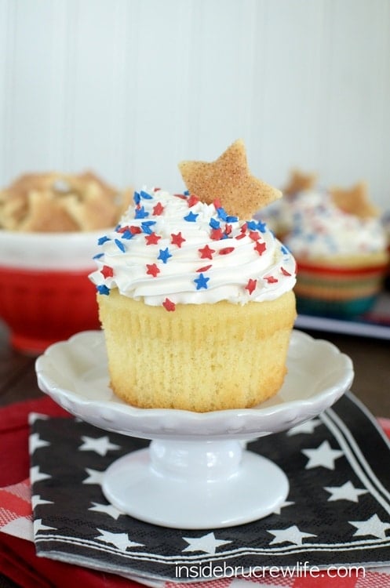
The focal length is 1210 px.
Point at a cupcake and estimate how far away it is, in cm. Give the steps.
Position in the image: (196, 294)
Edge pixels: (187, 409), (205, 162)
Size in the image = √((205 - 187)² + (409 - 162)²) = 248 px
Real size ≈ 8.7 cm
Distance from the camera = focal length × real size / size in the image = 1210 × 8.7 / 248 = 42.4 cm
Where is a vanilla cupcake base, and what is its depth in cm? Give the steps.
Position in the image: (196, 352)
Edge pixels: (107, 350), (287, 350)
Size in the image = 287 - 107 = 180 px
Real size ≈ 6.4 cm
Distance from the camera = focal length × real size / size in the image = 1210 × 6.4 / 180 = 43.0 cm
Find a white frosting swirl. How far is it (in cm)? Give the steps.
Position in the image: (191, 255)
Edge pixels: (100, 245), (295, 266)
Size in the image = √((295 - 100)² + (266 - 245)²) = 196 px
Real size ≈ 6.8 cm
Distance from the camera = focal length × real size / size in the image = 1210 × 6.8 / 196 = 42.0 cm
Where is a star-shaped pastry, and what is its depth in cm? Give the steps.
Position in the image: (228, 183)
Edge pixels: (180, 163), (279, 197)
Size in the image = √((279 - 180)² + (197 - 163)²) = 105 px
Real size ≈ 3.8 cm
Distance from the camera = focal length × real size / size in the image = 1210 × 3.8 / 105 = 43.8 cm
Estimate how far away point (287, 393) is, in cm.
45.2
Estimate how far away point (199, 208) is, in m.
0.43
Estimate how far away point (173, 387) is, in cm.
42.7
